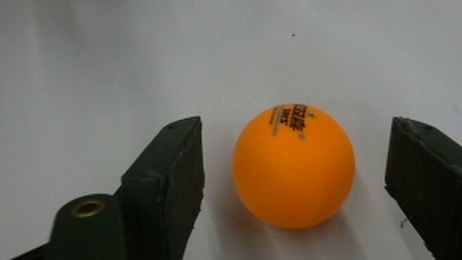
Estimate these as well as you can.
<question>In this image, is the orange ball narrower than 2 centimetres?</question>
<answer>No.</answer>
